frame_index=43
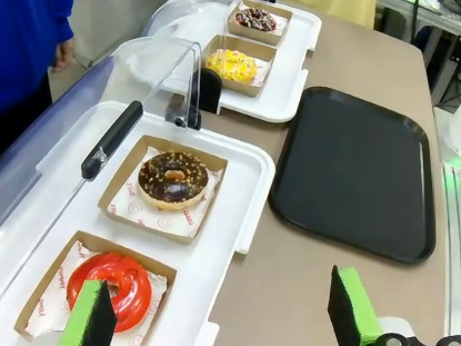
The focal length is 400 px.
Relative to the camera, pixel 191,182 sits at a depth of 52.7 cm.
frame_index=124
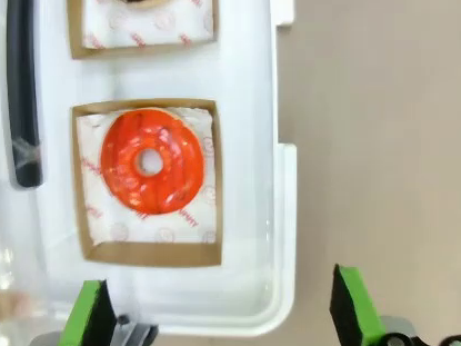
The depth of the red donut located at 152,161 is 33.3 cm.
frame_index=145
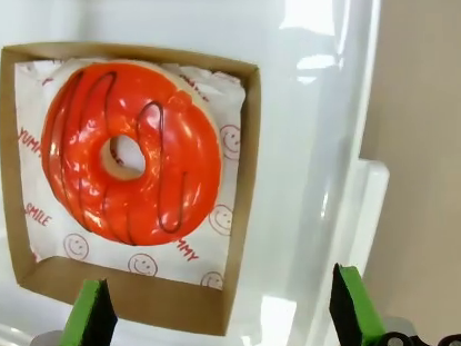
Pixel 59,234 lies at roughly 23.3 cm from the camera.
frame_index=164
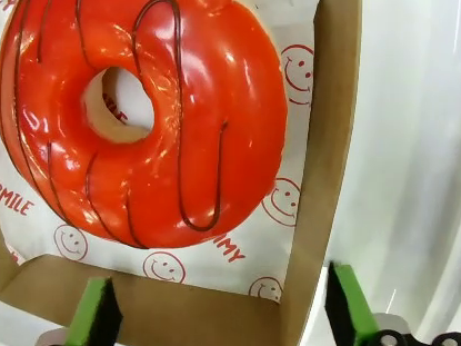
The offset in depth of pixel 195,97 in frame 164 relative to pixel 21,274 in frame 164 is -6.7 cm.
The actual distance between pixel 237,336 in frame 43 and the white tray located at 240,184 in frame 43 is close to 22.0 cm.
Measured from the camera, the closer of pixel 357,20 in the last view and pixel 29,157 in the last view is pixel 357,20 in the last view.
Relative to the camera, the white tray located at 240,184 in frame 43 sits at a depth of 57.0 cm.
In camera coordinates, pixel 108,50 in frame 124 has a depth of 33.2 cm.
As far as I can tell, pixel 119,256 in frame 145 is 23.3 cm from the camera.
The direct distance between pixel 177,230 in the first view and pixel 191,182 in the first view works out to 6.6 cm.
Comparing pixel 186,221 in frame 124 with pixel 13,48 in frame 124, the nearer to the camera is pixel 13,48 in frame 124.
